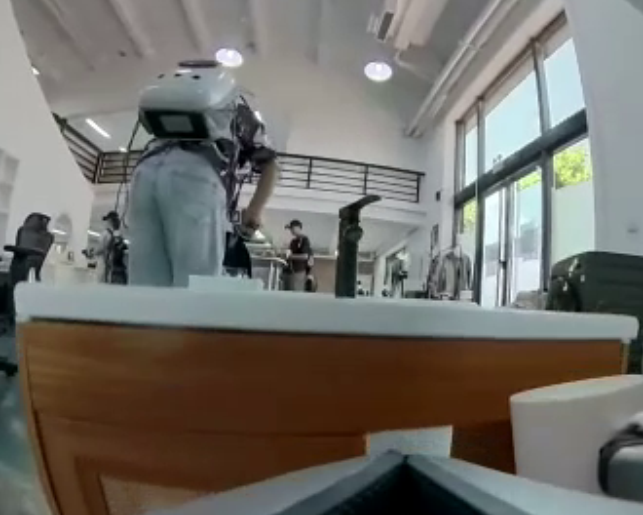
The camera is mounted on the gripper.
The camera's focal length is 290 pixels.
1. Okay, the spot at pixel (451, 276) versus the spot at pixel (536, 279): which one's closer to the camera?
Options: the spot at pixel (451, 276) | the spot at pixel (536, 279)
the spot at pixel (536, 279)
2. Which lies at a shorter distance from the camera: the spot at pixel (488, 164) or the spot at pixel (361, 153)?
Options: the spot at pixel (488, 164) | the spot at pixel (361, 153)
the spot at pixel (488, 164)
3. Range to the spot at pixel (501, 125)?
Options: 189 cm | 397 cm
397 cm
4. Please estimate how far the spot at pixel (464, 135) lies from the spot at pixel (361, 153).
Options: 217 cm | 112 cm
217 cm
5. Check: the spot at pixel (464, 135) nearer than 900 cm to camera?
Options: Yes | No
Yes
